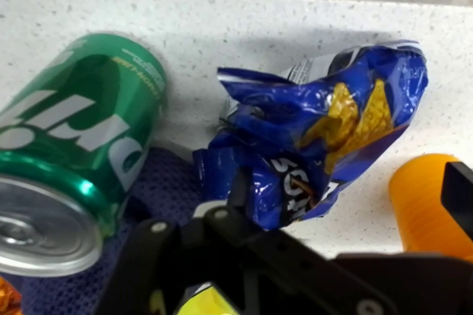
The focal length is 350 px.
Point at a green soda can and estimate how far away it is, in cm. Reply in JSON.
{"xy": [77, 113], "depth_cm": 13.2}
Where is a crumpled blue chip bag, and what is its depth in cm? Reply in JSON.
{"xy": [308, 122], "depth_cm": 16.1}
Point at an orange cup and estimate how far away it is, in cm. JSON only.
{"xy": [419, 189], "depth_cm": 23.6}
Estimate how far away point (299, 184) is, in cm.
18.0
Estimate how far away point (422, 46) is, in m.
0.202
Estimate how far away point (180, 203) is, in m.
0.207
